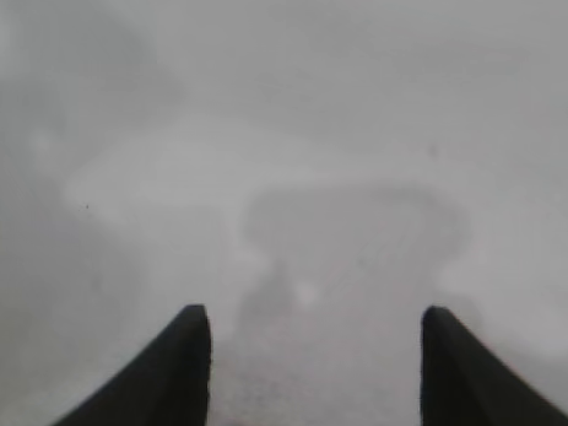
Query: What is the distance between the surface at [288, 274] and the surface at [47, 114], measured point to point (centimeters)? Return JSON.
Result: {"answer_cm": 12.7}
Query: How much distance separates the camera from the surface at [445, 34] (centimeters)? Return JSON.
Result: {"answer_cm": 26.1}
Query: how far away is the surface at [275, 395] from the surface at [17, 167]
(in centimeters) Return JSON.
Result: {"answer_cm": 14.6}
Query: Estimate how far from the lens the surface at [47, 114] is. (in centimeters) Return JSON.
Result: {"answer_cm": 27.9}
